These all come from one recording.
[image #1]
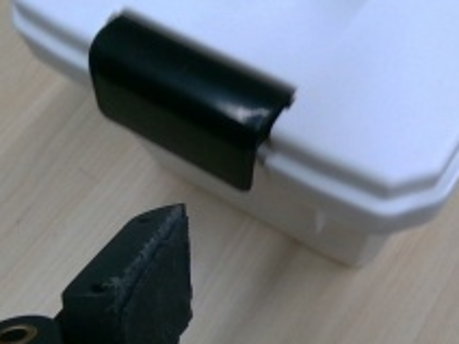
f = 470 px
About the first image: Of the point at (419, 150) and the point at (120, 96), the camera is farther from the point at (120, 96).
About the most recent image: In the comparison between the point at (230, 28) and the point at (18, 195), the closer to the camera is the point at (230, 28).
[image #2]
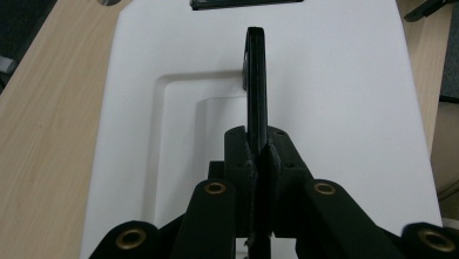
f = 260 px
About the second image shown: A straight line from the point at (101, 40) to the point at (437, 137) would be 55.9 centimeters long.
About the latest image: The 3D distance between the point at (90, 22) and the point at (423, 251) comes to 48.9 centimeters.
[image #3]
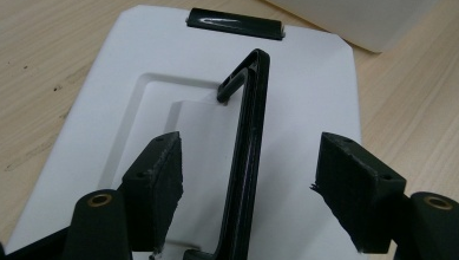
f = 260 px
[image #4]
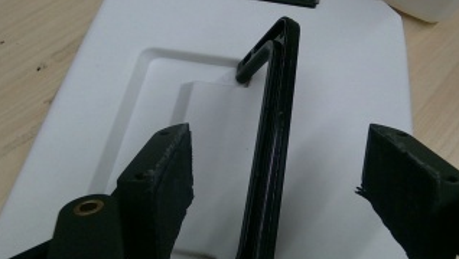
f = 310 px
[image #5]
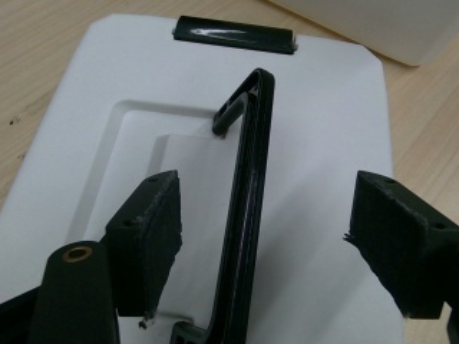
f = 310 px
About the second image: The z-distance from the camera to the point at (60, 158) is 35.6 centimeters.
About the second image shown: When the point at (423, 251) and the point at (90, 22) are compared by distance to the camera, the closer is the point at (423, 251).
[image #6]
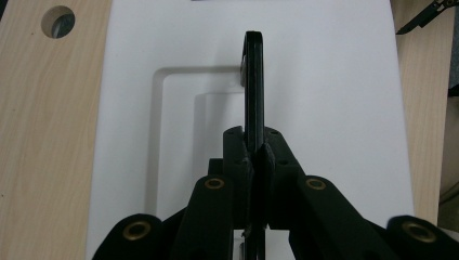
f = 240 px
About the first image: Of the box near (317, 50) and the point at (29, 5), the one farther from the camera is the point at (29, 5).
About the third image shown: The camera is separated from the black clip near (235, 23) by 18.3 centimeters.
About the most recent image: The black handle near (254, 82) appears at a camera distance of 8.9 centimeters.
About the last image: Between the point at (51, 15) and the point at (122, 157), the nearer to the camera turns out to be the point at (122, 157).
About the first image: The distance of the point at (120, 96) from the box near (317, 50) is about 6.6 centimeters.
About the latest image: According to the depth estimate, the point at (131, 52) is 13.4 centimeters from the camera.
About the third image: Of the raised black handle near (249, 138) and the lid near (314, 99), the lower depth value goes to the raised black handle.
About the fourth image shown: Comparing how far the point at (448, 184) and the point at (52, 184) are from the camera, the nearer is the point at (448, 184).
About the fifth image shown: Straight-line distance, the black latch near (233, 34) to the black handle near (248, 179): 11.1 centimeters.
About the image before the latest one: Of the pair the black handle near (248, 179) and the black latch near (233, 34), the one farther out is the black latch.
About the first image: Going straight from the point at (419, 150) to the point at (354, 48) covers 4.0 centimeters.
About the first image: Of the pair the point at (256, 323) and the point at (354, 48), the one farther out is the point at (256, 323).
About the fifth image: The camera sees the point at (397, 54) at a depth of 19.6 centimeters.
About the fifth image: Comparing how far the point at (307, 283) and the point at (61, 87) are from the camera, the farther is the point at (61, 87).
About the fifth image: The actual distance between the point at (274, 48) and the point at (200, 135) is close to 6.7 centimeters.
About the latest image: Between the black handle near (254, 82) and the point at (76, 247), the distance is 32.0 centimeters.
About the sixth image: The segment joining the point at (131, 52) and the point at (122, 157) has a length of 6.0 centimeters.
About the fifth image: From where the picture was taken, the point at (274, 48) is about 17.4 centimeters away.
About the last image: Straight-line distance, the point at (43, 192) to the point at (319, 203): 35.5 centimeters.
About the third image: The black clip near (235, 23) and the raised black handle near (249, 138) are 11.3 centimeters apart.
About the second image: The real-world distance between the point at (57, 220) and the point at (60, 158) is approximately 8.3 centimeters.
